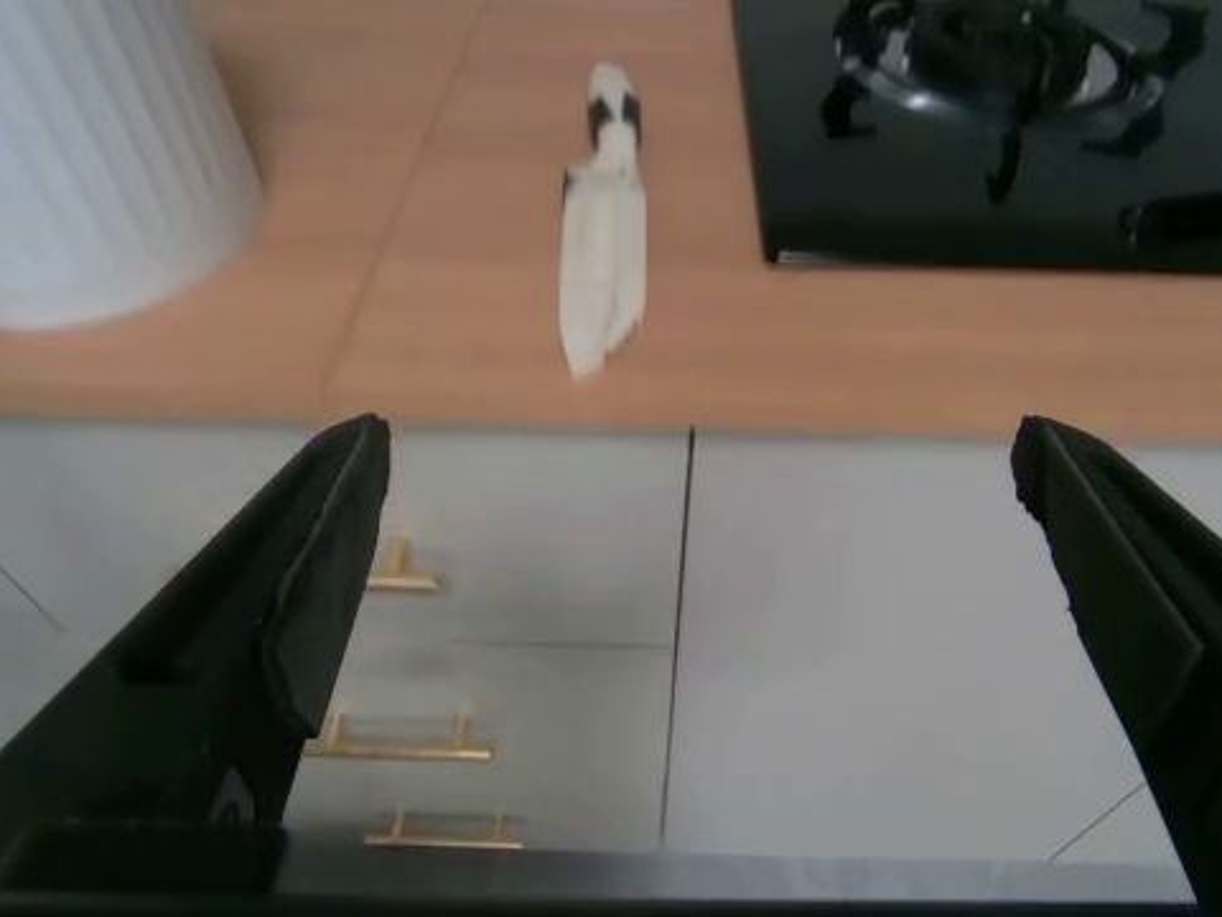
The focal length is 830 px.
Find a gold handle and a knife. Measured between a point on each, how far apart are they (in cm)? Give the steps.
Gold handle: at (385, 747), depth ≈ 67.4 cm
Knife: at (607, 207), depth ≈ 42.8 cm
Difference across the image ≈ 41.5 cm
Depth difference = 67.4 - 42.8 = 24.6 cm
Total distance = sqrt(difference across the image^2 + depth difference^2) = sqrt(41.5^2 + 24.6^2) = 48.2 cm
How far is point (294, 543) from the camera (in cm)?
9.5
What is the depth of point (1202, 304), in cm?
42.2
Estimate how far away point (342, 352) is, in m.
0.375
